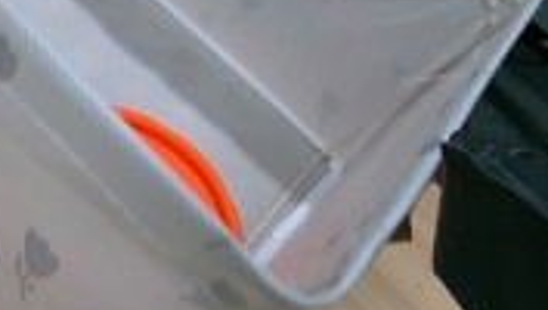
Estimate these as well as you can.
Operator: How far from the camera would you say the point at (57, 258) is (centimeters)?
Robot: 22.5 cm
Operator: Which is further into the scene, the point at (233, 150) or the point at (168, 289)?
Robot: the point at (233, 150)
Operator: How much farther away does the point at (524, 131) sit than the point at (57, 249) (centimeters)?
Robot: 169.5 cm
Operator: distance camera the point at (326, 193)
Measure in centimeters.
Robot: 46.6 cm
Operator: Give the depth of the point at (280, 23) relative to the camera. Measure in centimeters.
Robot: 47.1 cm
